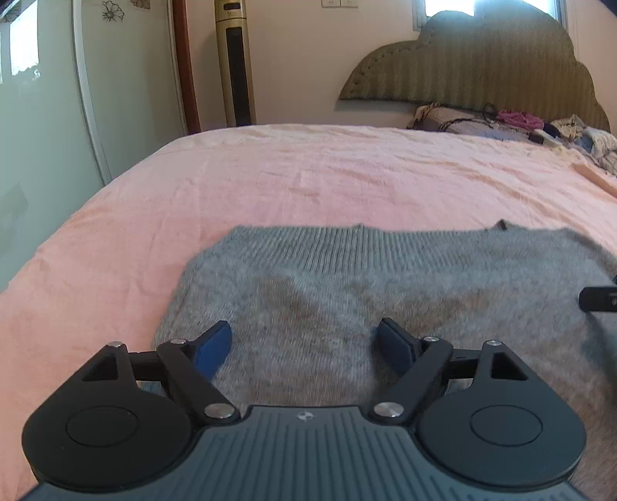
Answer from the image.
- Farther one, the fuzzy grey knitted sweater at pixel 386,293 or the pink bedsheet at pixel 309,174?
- The pink bedsheet.
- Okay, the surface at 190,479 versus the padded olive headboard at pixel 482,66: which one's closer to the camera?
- The surface at 190,479.
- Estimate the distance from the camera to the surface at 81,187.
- Around 23 in.
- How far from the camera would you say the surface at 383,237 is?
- Around 9 in.
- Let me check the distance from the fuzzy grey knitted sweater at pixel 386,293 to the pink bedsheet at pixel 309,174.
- Around 10 in.
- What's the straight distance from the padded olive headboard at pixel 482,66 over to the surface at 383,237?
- Around 57 in.
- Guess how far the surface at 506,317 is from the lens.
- Around 6 in.
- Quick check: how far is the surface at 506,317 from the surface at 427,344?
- Around 4 in.
